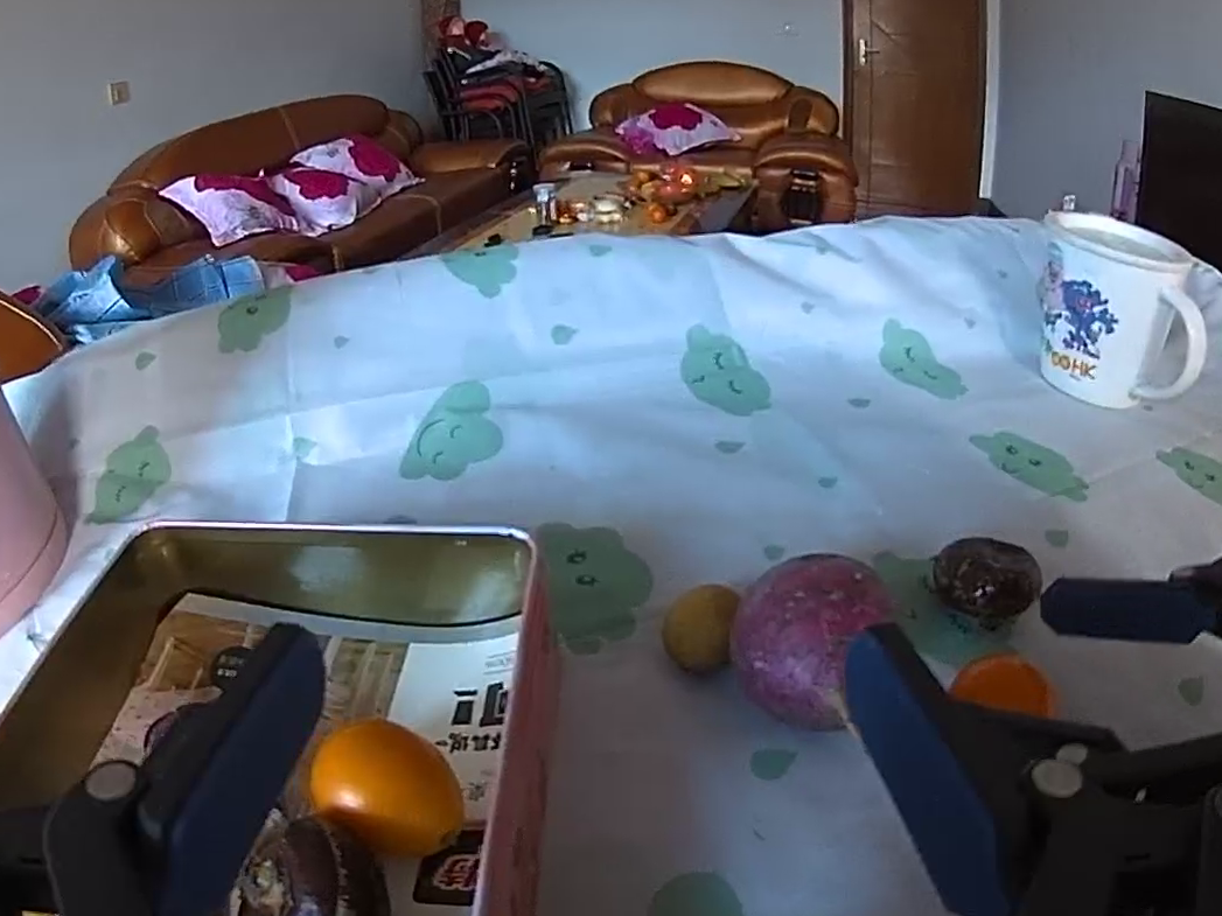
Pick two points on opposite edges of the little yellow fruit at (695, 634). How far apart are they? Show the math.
Real span ≈ 2.8 cm
Edge pixels: (689, 673), (705, 585)
Span in pixels = √((705 - 689)² + (673 - 585)²) = 89 px
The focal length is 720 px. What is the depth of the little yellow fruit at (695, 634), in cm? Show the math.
Depth = focal length · real span / span in pixels = 720 · 2.8 / 89 = 22.7 cm
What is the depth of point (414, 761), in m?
0.157
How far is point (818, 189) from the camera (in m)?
3.023
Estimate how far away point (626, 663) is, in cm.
22.0
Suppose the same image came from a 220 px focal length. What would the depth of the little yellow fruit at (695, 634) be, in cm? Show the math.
Depth = focal length · real span / span in pixels = 220 · 2.8 / 89 = 6.9 cm
